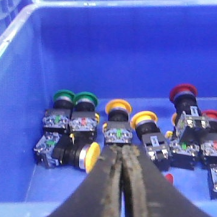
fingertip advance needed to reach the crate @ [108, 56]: 33.4 cm
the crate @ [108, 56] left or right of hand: left
